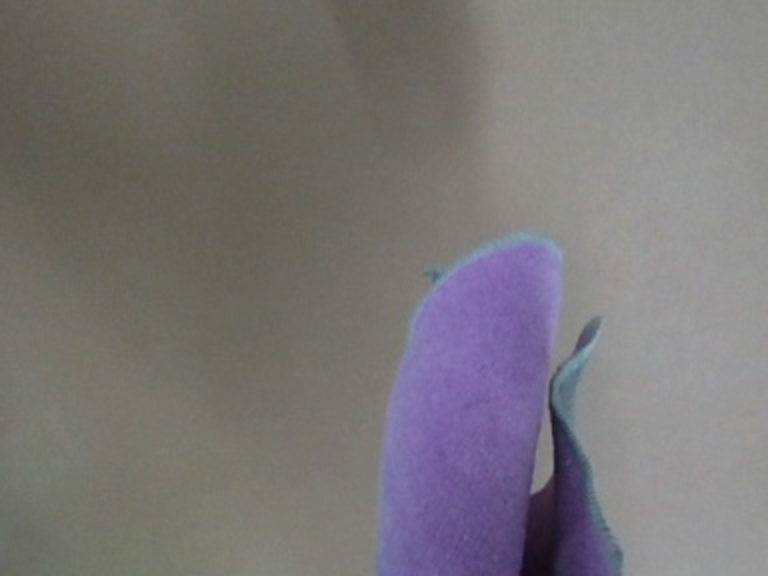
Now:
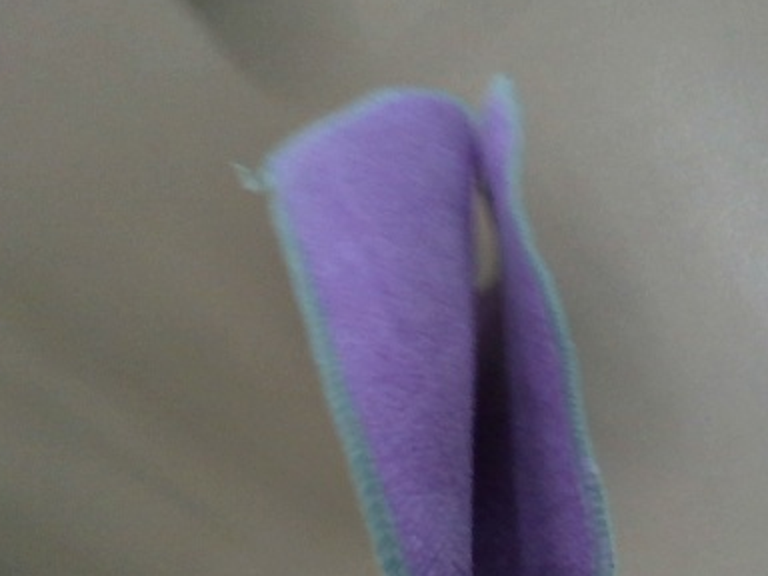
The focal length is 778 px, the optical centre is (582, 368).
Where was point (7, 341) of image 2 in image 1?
out of view
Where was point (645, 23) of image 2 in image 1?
out of view
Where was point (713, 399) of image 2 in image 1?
[592, 299]
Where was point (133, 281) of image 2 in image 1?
out of view
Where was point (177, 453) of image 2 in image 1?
out of view
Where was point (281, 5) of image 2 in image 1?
out of view
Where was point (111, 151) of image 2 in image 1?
out of view
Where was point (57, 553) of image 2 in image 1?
out of view
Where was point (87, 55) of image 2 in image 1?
out of view
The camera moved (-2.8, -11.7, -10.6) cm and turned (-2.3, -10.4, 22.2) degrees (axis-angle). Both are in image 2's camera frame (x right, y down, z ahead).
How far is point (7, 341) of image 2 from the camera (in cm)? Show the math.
In image 1: out of view, so can't triangulate
Depth by eye ≈ 55.1 cm
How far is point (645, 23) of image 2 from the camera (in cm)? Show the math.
In image 1: out of view, so can't triangulate
Depth by eye ≈ 49.5 cm
